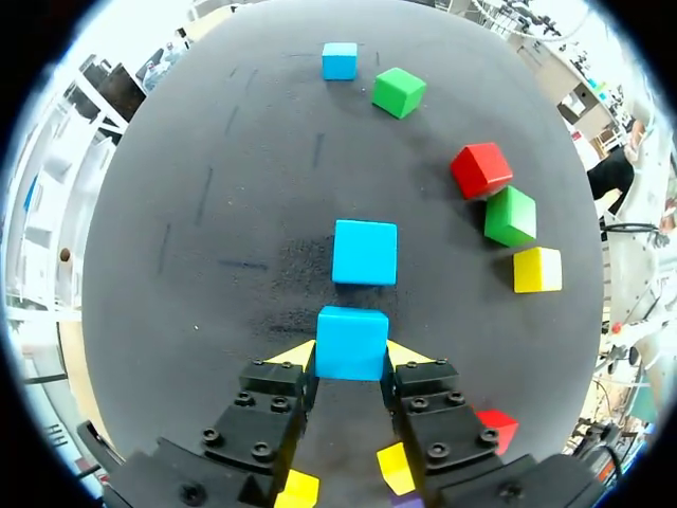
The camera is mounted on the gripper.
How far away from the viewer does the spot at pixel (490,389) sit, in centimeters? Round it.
12

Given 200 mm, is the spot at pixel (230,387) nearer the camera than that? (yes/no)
yes

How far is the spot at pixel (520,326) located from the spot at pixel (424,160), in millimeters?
151

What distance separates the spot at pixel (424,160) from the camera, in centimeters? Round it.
15

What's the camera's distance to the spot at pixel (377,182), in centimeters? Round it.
14

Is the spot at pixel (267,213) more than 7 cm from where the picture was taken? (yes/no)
yes

